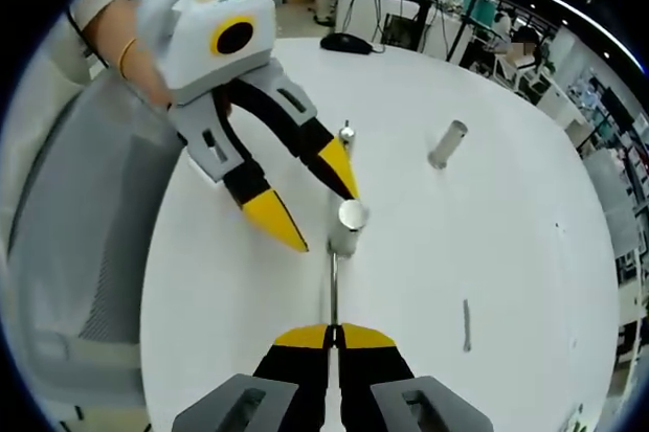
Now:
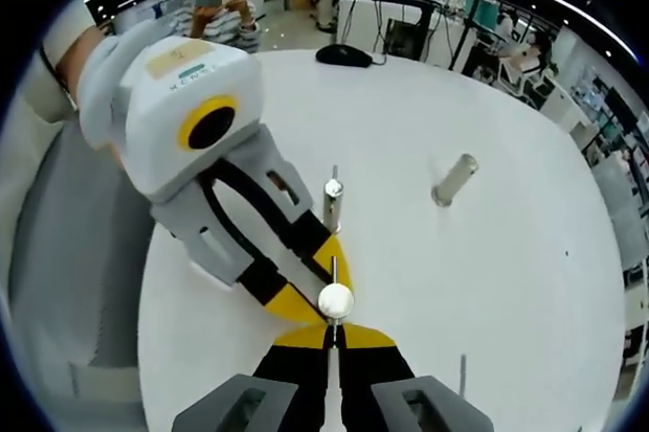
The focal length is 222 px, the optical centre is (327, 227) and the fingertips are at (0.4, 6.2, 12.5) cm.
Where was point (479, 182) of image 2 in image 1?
[472, 152]
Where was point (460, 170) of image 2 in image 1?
[452, 134]
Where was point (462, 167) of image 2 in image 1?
[453, 132]
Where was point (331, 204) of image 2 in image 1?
[345, 145]
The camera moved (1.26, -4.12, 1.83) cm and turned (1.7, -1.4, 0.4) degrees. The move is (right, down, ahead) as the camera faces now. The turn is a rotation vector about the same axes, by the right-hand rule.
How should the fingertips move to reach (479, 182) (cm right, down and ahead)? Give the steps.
In image 1: (472, 152)
Lens distortion: too large to triangulate
Depth ≈ 23.6 cm
Right of the camera ≈ 19.8 cm
Down from the camera ≈ -5.8 cm
Offset = (right, down, depth) - fingertips = (19.8, -5.8, 23.6) - (0.4, 6.2, 12.5) = (19.4, -12.0, 11.1) cm
Between the fingers? no
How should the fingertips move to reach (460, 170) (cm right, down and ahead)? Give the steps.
In image 1: (452, 134)
Lens distortion: too large to triangulate
Depth ≈ 17.0 cm
Right of the camera ≈ 12.0 cm
Down from the camera ≈ -5.1 cm
Offset = (right, down, depth) - fingertips = (12.0, -5.1, 17.0) - (0.4, 6.2, 12.5) = (11.6, -11.3, 4.5) cm
Between the fingers? no
